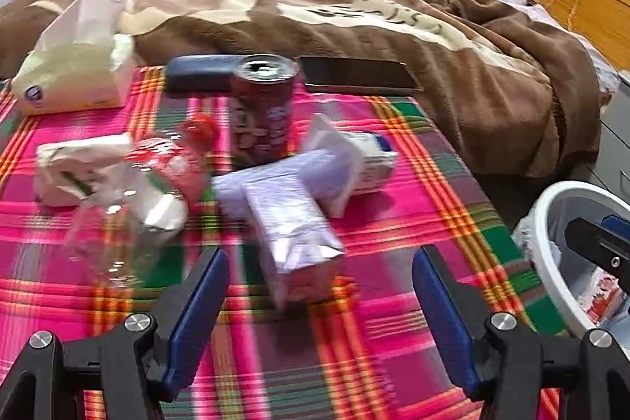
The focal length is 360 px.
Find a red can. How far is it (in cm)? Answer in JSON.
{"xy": [262, 80], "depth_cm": 24.8}
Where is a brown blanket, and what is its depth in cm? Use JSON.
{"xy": [508, 85], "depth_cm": 73.3}
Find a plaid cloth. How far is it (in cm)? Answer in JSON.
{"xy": [335, 401], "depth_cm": 16.2}
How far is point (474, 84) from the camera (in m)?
0.699
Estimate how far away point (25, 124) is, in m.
0.285
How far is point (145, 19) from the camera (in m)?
0.634
